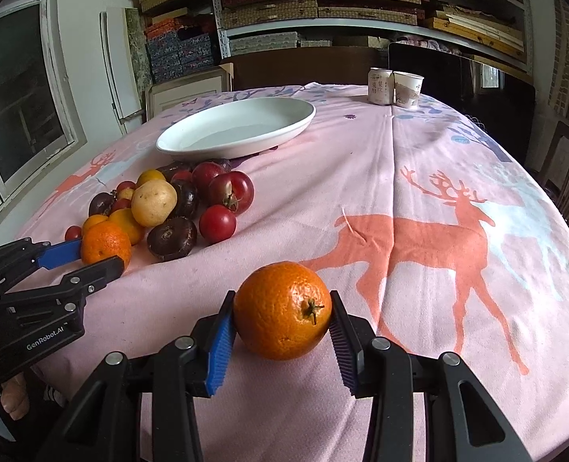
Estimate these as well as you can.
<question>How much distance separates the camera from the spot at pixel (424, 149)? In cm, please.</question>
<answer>28.7 cm</answer>
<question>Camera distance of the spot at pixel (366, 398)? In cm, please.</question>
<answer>9.0 cm</answer>
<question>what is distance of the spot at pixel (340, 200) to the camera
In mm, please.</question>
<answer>214 mm</answer>
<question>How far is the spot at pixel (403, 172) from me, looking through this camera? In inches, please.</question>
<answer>9.7 in</answer>
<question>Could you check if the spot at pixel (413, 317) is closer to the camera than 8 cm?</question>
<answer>nope</answer>
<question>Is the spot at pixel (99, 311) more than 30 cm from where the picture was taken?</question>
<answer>nope</answer>
